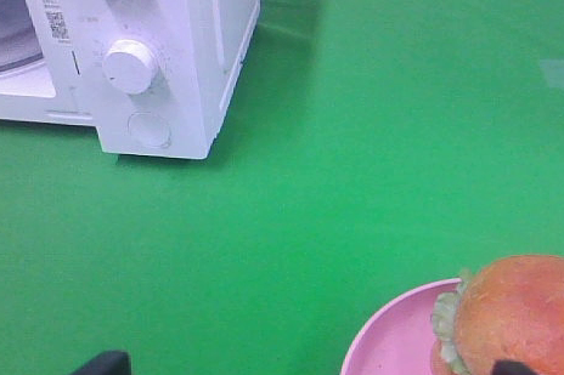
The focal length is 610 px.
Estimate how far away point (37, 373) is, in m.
0.406
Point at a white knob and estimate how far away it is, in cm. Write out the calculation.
Pixel: (130, 68)
Edges: (116, 88), (145, 44)
Size in the image = √((145 − 116)² + (88 − 44)²) = 53 px
Physical size ≈ 4.0 cm
Distance from the camera = focal length × physical size ÷ size in the image = 610 × 4.0 ÷ 53 = 46.0 cm
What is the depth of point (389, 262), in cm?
47.8
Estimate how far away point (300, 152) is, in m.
0.562
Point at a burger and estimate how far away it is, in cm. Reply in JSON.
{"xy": [543, 311], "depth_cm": 32.3}
